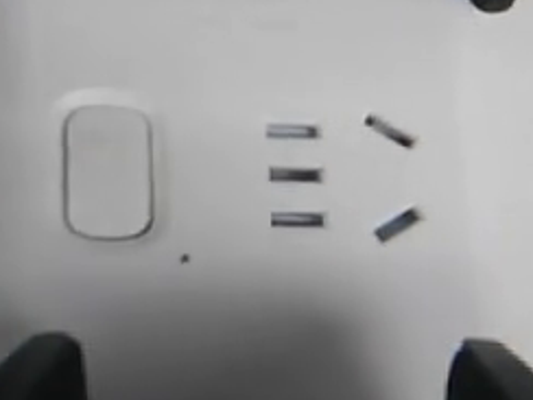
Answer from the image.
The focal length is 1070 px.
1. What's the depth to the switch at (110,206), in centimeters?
14.1 centimeters
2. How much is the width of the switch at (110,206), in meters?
0.011 meters
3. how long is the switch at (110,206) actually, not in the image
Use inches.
0.7 inches
